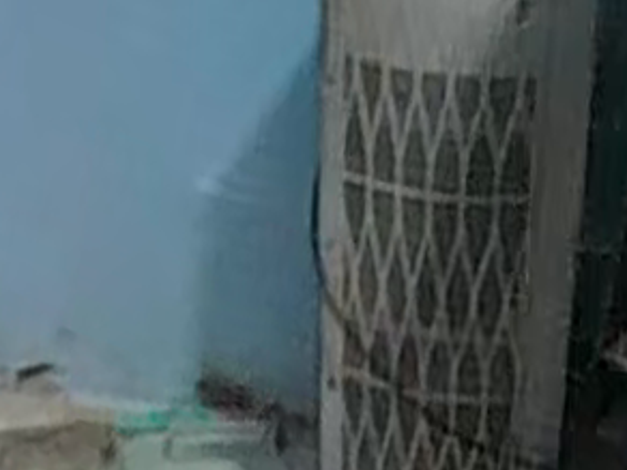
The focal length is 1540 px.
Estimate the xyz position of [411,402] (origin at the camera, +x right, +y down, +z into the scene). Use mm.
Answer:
(111, 190, 1751)

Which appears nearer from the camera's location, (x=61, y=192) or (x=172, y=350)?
(x=61, y=192)

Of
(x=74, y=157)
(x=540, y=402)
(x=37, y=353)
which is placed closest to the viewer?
(x=540, y=402)

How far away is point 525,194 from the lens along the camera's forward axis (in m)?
1.682

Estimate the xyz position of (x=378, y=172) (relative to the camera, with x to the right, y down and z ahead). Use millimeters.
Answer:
(69, -65, 1624)

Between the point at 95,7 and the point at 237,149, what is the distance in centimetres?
25.4

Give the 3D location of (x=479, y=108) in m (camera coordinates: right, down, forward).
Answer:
(0.173, -0.132, 1.608)

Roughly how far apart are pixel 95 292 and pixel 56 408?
0.243 m

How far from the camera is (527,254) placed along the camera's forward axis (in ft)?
5.606

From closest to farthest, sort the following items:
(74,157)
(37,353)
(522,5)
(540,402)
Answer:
(522,5) < (540,402) < (74,157) < (37,353)

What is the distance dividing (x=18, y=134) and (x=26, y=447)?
42.5cm

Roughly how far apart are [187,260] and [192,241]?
4.3 centimetres

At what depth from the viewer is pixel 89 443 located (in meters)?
2.040

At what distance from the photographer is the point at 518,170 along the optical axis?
166.1 centimetres

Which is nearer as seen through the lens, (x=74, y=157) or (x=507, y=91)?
(x=507, y=91)

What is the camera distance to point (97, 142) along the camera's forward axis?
1.890 m

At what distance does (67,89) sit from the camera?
1.834m

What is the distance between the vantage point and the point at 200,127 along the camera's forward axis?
1815 mm

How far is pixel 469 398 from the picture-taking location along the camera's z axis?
174.2 cm

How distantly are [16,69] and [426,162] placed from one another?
0.517 m

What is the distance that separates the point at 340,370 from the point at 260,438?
1.304 ft

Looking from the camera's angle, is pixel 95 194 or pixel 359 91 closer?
pixel 359 91

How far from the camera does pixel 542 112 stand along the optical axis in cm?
162.5
